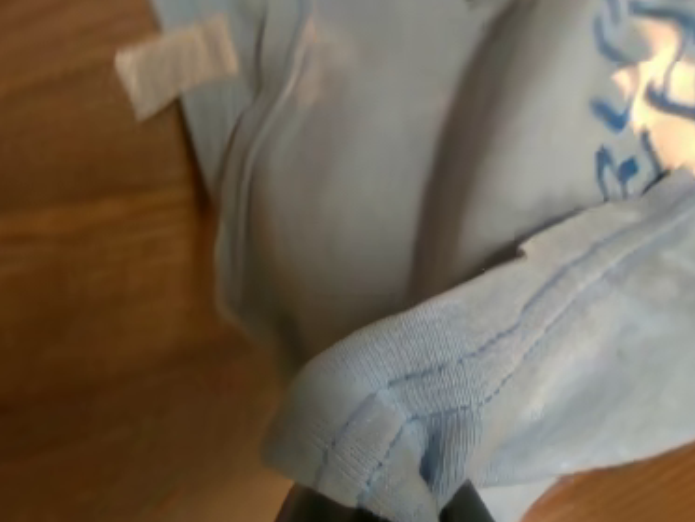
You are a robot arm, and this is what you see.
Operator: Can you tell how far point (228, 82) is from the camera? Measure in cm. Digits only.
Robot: 25.8
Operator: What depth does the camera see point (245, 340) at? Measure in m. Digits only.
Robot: 0.272
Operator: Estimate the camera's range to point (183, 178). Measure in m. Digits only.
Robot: 0.260
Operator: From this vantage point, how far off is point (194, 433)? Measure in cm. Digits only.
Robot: 27.3
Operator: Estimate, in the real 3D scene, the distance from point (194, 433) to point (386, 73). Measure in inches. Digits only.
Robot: 7.0
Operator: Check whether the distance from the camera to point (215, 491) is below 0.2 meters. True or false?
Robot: false
